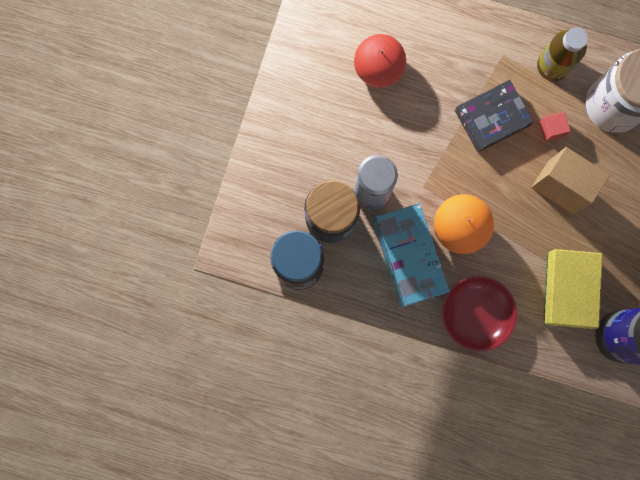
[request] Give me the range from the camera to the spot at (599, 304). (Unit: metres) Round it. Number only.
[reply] 1.19
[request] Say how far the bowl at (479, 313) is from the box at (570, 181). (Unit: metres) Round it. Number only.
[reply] 0.23
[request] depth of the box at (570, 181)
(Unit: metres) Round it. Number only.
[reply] 1.15
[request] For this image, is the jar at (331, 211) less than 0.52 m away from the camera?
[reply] no
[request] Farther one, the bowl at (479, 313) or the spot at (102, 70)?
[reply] spot at (102, 70)
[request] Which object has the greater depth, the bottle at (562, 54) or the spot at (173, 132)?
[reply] spot at (173, 132)
